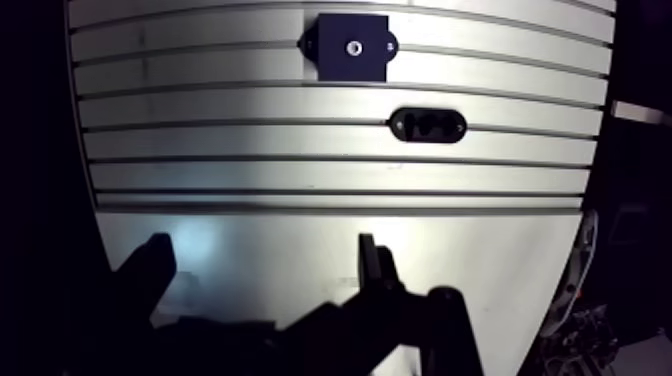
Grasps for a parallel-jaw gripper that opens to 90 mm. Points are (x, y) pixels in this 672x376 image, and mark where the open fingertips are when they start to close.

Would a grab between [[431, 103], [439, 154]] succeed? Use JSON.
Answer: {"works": true}

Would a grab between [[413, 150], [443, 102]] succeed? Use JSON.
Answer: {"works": true}

